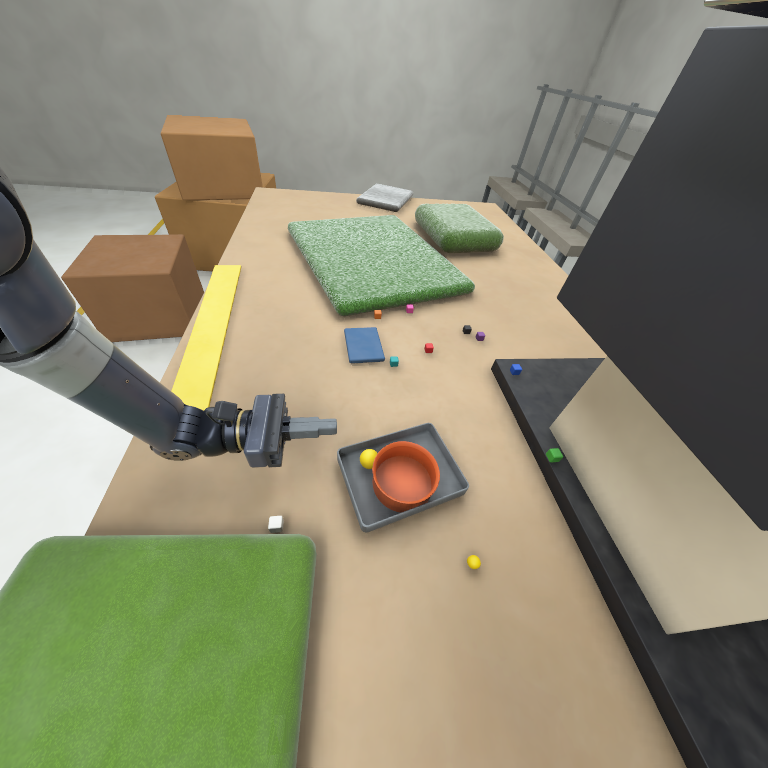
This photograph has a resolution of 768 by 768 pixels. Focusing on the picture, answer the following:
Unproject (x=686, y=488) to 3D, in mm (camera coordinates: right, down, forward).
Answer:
(381, 131, 400)

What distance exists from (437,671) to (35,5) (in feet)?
16.044

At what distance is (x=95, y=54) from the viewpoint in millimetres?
2747

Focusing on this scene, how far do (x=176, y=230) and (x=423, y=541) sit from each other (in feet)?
8.874

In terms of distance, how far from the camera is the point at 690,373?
22.9cm

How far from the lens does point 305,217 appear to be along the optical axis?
1386 mm

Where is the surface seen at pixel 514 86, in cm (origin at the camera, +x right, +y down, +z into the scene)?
(132.2, -301.5, 322.4)

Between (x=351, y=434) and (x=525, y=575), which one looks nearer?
(x=525, y=575)

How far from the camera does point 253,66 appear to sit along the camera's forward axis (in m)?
2.909

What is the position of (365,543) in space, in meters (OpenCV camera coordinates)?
(-0.029, 0.253, 0.504)

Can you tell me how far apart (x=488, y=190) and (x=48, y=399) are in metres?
4.016

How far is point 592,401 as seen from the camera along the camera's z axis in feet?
1.786

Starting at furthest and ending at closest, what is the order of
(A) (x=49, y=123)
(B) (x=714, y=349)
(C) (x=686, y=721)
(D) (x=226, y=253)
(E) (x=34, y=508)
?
(A) (x=49, y=123) > (E) (x=34, y=508) > (D) (x=226, y=253) > (C) (x=686, y=721) > (B) (x=714, y=349)

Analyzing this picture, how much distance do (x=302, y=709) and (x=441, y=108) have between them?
4.398m

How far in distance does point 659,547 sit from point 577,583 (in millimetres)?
129

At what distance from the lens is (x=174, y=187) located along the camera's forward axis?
225.3 cm

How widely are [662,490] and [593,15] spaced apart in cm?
459.3

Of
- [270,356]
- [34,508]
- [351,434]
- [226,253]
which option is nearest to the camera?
[351,434]

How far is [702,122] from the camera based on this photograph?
0.718ft

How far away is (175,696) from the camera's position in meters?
0.333

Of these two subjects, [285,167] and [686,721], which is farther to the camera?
[285,167]

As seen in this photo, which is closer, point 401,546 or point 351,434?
point 401,546

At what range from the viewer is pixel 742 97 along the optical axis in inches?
7.77
